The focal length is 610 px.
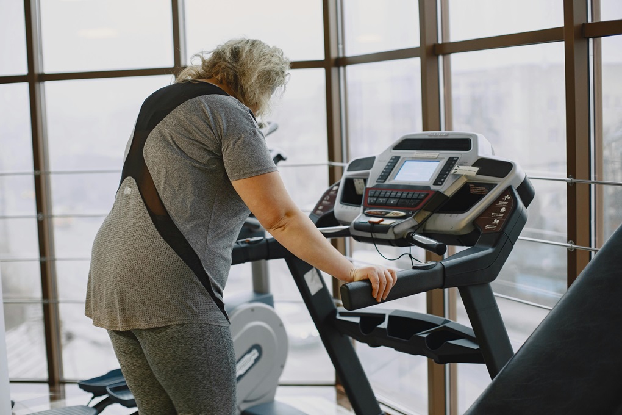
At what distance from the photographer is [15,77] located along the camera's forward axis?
3793 mm

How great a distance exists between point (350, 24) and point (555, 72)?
4.54 ft

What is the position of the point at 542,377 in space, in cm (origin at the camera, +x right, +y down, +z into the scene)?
(32, 23, 84)

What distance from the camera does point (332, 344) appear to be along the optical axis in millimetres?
2232

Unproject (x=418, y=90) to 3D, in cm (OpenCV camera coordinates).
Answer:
(55, -60, 313)

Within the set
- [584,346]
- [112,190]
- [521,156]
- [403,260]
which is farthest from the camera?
[112,190]

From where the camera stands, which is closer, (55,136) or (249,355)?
(249,355)

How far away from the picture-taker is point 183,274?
1.44m

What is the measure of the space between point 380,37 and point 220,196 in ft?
6.94

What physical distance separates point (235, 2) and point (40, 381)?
2.72 m

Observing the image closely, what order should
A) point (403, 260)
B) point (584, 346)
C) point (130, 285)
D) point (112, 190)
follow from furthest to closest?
1. point (112, 190)
2. point (403, 260)
3. point (130, 285)
4. point (584, 346)

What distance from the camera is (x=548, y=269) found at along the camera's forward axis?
2.57m

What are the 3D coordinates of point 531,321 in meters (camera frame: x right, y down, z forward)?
(0.96, 0.50, 2.67)

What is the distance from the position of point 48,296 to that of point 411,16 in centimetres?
278

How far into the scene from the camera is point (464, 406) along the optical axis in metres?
3.08

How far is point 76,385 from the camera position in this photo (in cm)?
396

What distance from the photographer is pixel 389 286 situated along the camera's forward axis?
58.2 inches

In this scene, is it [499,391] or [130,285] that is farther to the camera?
[130,285]

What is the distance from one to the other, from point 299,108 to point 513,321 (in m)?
1.77

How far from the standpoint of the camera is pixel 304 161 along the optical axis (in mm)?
3758

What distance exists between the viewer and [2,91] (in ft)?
12.7

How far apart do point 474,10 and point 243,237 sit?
1.52m
